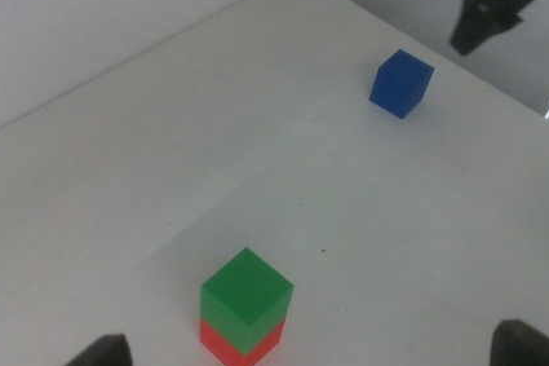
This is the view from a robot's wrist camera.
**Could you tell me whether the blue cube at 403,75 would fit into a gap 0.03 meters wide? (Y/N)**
N.

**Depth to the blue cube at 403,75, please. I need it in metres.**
0.71 meters.

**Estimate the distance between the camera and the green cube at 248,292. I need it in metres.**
0.42 meters.

